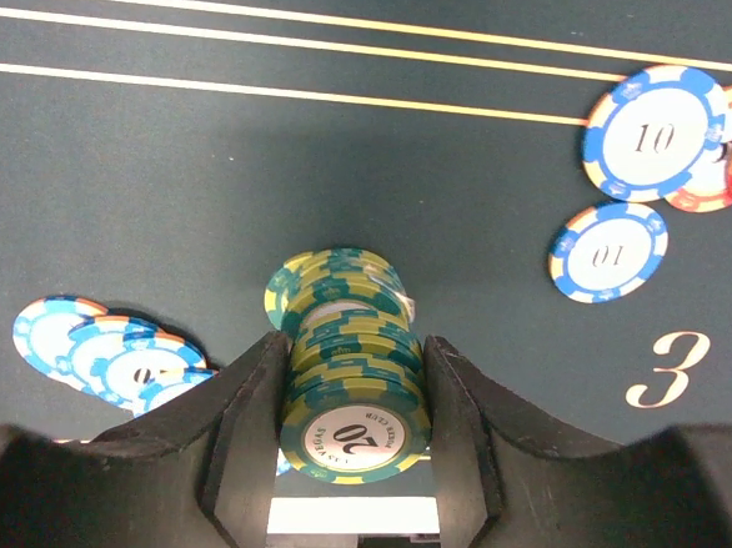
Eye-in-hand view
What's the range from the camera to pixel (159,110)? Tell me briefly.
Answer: Seen from the camera, pixel (159,110) lies at a depth of 13.4 centimetres.
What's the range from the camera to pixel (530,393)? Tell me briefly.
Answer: Seen from the camera, pixel (530,393) lies at a depth of 20.8 centimetres.
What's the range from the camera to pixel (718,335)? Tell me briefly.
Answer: Seen from the camera, pixel (718,335) lies at a depth of 19.7 centimetres.
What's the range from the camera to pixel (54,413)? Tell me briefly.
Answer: Seen from the camera, pixel (54,413) lies at a depth of 19.6 centimetres.
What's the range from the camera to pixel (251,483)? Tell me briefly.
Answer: Seen from the camera, pixel (251,483) lies at a depth of 9.7 centimetres.
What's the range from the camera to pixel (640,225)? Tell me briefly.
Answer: Seen from the camera, pixel (640,225) lies at a depth of 16.2 centimetres.
